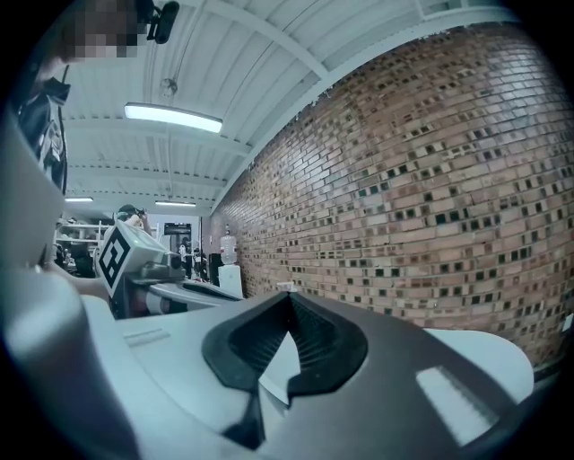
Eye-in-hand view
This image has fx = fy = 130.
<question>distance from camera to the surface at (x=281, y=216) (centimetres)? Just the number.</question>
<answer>137.3</answer>
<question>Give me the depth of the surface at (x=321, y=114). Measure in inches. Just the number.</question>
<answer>39.2</answer>
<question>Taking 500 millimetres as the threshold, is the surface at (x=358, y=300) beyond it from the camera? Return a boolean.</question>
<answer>true</answer>
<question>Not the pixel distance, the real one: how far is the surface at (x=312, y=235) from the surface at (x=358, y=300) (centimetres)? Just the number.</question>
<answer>57.1</answer>
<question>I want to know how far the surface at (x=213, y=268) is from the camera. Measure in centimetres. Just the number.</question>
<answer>216.6</answer>
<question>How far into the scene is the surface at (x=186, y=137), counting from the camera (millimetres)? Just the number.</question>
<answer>1469</answer>
